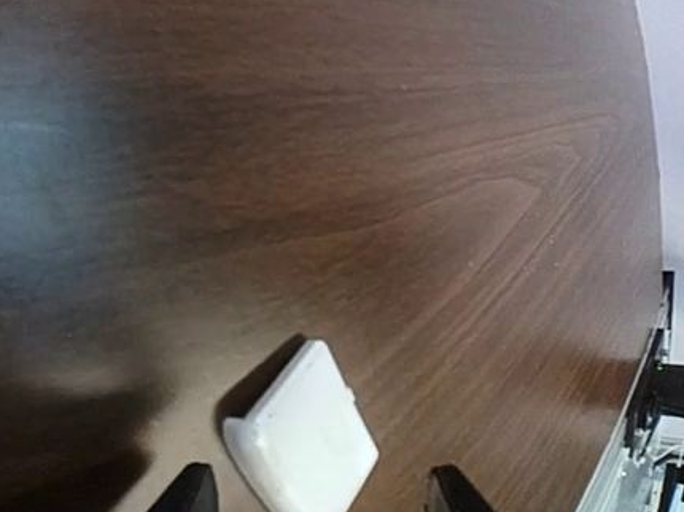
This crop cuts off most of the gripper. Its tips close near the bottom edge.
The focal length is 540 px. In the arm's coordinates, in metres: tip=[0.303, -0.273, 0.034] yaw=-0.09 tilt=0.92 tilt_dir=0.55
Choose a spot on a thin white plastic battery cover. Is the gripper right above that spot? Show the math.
Thin white plastic battery cover: pixel (304, 450)
Going straight down, the gripper lands at: (239, 455)
Offset right in the picture: about 0.023 m
Offset up in the picture: about -0.005 m
Picture right, in the arm's axes = (cos(yaw), sin(yaw)) = (cos(-0.09), sin(-0.09)) = (0.996, -0.090)
Picture up, in the arm's axes = (-sin(yaw), cos(yaw)) = (0.090, 0.996)
Move = offset right * picture right + offset up * picture up = 0.023 * (0.996, -0.090) + (-0.005) * (0.090, 0.996) = (0.022, -0.007) m
New position = tip + move = (0.303, -0.273) + (0.022, -0.007) = (0.325, -0.280) m
Length of the move = sqrt(0.022^2 + (-0.007)^2) = 0.023 m
Lined up (within 0.02 m)? 0.023 >= 0.02, so no
